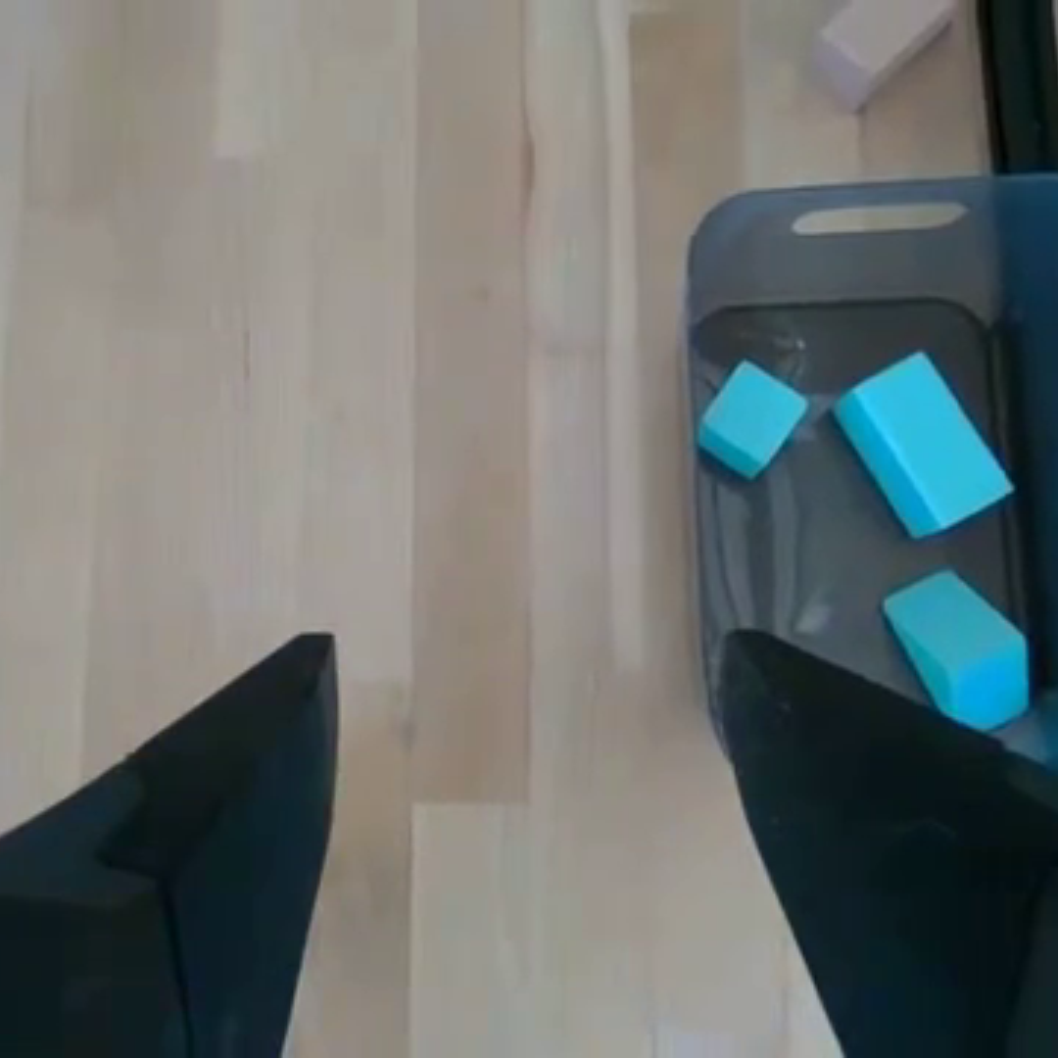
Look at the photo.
**Question:** What's the camera depth reading for the teal block seen at [927, 456]?
**Answer:** 34.8 centimeters.

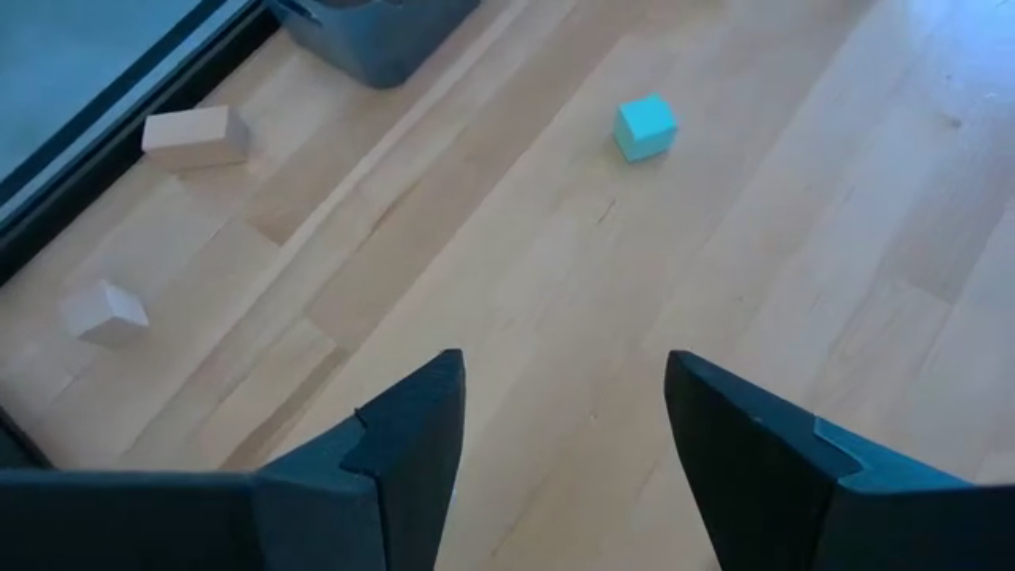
**Question:** What's the camera depth reading for the teal block seen at [646, 121]?
**Answer:** 34.3 centimeters.

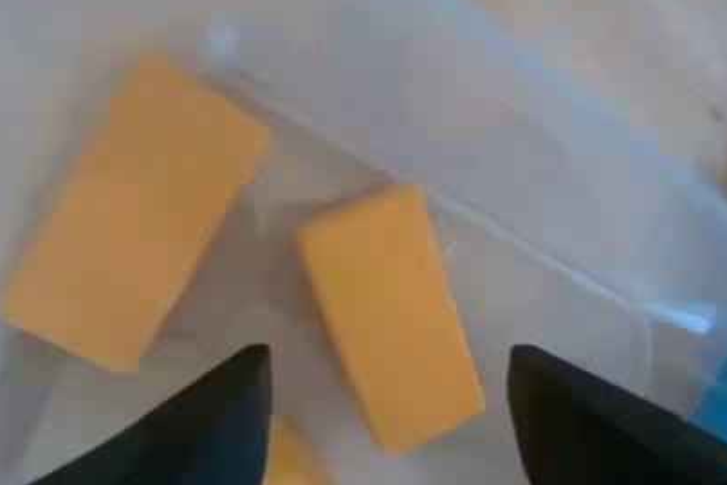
**Question:** What's the camera depth reading for the pale orange block seen at [174, 148]?
**Answer:** 10.9 centimeters.

